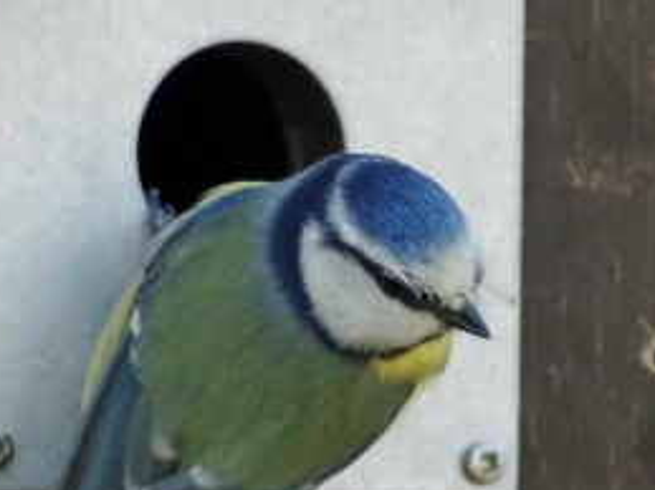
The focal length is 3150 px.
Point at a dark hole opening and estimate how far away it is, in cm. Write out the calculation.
Position in the image: (233, 122)
Endpoints: (137, 152), (327, 94)
Apparent size = √((327 - 137)² + (152 - 94)²) = 199 px
Physical size ≈ 3.0 cm
Depth = focal length · physical size / apparent size = 3150 · 3.0 / 199 = 47.5 cm
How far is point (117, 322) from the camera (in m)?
0.406
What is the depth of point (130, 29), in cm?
41.4
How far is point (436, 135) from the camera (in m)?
0.430
